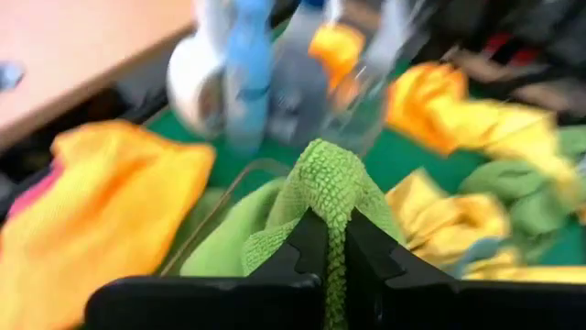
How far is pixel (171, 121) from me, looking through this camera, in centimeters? Roughly 49.1 centimeters
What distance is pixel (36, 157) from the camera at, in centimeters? Roughly 43.7 centimeters
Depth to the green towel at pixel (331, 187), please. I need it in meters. Roughly 0.094 meters
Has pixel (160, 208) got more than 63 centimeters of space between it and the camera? No
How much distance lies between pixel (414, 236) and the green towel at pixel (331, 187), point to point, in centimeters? Roughly 34.2 centimeters
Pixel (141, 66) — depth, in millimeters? Roughly 555 millimeters
